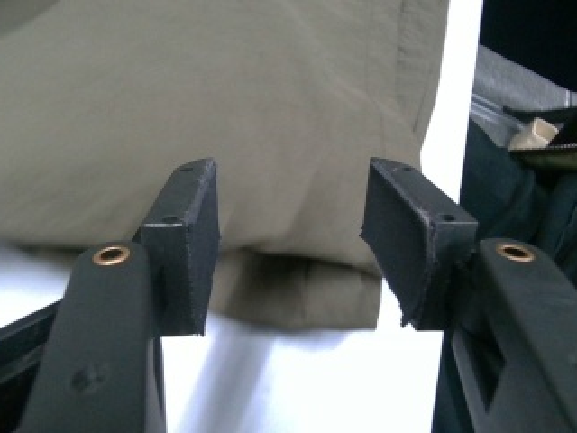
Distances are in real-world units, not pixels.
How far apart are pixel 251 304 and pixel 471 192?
239 mm

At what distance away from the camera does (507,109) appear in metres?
1.31

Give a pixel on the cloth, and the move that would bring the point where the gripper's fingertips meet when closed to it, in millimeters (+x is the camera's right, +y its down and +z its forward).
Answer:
[161,109], offset (-52, -39, 50)

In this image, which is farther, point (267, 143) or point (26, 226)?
point (267, 143)

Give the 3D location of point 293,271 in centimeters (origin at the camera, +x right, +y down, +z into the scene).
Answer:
(0.1, 2.0, 14.5)

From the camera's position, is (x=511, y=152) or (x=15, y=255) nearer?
(x=15, y=255)

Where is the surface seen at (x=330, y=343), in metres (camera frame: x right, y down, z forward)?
(0.015, 0.044, 0.137)

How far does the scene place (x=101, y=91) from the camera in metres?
0.15

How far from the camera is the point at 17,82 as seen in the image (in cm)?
14.5

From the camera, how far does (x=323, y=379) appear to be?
0.430 ft

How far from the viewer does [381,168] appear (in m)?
0.11

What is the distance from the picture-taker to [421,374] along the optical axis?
0.463 feet

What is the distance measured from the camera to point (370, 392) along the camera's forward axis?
0.13 metres

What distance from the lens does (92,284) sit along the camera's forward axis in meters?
0.06

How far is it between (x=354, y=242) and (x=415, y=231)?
0.227 ft

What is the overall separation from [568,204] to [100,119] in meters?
0.33

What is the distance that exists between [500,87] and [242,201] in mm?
1466

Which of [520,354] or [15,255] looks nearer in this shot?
[520,354]
